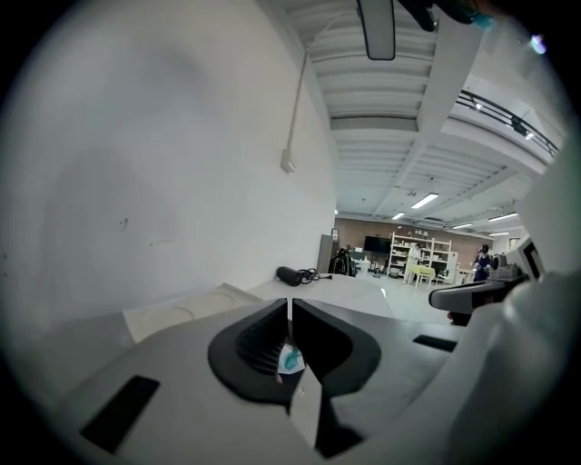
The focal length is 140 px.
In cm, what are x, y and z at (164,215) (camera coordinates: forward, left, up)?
(22.2, 24.8, 3.6)

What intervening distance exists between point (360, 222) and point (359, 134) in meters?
3.156

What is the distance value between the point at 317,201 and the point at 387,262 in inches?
166.18

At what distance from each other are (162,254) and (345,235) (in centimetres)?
461.6

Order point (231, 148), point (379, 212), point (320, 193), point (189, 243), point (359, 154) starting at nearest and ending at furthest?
1. point (189, 243)
2. point (231, 148)
3. point (320, 193)
4. point (359, 154)
5. point (379, 212)

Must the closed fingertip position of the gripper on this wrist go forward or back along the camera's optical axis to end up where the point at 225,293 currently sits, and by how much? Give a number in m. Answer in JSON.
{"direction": "forward", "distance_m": 0.188}

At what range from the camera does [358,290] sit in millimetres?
638

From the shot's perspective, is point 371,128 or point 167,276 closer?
point 167,276

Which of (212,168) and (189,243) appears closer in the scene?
(189,243)

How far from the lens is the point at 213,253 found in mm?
345

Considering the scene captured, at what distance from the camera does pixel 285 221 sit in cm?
69.0

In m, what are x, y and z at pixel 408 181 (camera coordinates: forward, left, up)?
(2.182, -2.462, 1.070)

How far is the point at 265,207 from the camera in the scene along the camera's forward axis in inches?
20.74

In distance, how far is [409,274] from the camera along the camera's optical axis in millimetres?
3414

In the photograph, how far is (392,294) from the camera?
264.0 centimetres

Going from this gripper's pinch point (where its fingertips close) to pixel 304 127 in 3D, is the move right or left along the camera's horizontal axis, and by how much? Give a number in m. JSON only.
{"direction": "right", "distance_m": 0.096}

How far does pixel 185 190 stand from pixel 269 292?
434mm

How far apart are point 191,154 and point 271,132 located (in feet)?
1.195

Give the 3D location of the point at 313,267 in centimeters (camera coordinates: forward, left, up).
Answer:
(133.9, -25.3, -33.9)

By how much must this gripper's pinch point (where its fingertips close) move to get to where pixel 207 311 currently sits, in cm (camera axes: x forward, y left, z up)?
(11.1, 16.2, -9.5)

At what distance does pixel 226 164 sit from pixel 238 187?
0.247ft

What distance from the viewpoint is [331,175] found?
1.651m

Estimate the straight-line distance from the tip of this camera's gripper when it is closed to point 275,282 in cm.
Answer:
53.6

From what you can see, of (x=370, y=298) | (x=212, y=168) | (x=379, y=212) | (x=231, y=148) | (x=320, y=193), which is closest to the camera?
(x=212, y=168)

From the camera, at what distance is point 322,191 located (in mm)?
1304

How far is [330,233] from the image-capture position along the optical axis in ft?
6.702

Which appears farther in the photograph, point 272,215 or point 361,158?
point 361,158
